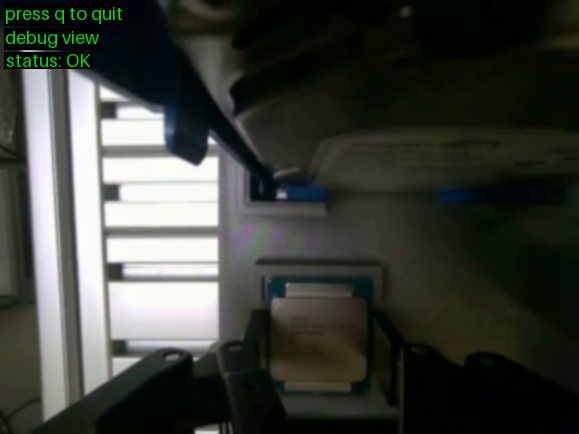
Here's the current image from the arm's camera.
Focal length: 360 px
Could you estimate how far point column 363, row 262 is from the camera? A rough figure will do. about 17 cm
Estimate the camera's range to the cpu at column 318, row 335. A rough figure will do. about 14 cm
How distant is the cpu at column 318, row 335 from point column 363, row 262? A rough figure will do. about 4 cm
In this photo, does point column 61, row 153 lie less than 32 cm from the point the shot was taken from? yes
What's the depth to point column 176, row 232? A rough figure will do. about 18 cm
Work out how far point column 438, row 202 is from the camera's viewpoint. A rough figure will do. about 17 cm
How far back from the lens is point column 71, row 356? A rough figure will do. about 18 cm
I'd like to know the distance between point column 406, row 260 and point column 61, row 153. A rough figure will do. about 18 cm
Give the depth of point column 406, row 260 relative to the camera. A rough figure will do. about 17 cm
